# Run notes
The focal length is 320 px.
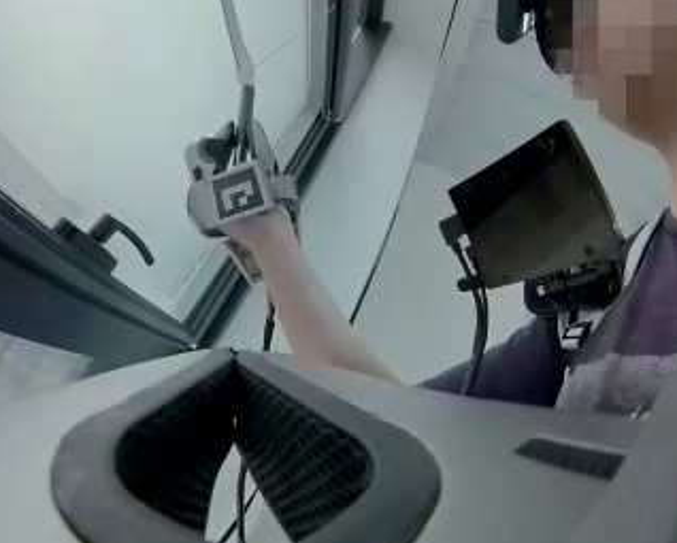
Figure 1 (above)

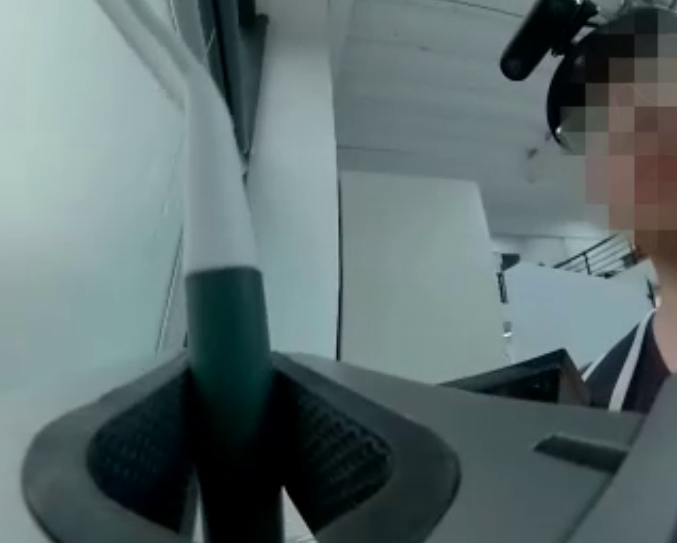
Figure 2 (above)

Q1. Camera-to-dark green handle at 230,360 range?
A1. Its depth is about 8.7 centimetres.

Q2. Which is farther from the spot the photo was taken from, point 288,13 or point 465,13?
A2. Point 465,13, by depth.

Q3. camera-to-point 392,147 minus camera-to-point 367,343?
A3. 151.6 centimetres, approximately.

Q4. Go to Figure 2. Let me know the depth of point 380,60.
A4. The depth is 154.4 centimetres.

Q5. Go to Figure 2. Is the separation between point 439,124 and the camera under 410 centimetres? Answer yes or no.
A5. yes

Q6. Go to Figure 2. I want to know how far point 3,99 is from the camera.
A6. Depth: 12.8 centimetres.

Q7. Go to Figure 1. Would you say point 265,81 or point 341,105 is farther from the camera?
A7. It would be point 341,105.

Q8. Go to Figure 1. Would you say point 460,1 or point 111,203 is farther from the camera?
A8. Farther: point 460,1

